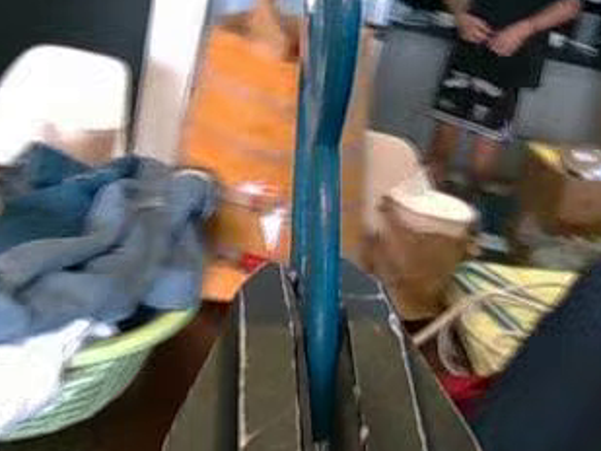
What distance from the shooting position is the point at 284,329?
85mm

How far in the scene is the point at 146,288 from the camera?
0.438 meters

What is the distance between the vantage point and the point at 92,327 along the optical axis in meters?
0.390

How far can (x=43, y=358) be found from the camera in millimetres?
358

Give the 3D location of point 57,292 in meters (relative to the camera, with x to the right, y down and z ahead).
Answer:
(-0.116, 0.032, 0.373)

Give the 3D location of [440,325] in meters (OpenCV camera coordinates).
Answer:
(0.131, 0.092, 0.757)

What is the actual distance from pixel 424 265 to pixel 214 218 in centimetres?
21.2

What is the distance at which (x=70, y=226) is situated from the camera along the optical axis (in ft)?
1.653

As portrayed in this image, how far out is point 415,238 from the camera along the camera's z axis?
0.755 meters

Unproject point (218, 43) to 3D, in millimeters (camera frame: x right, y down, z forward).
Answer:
(-69, -155, 659)

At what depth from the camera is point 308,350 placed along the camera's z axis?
0.085 m

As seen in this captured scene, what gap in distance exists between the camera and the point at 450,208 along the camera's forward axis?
76.5cm

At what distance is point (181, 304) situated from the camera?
0.470 metres
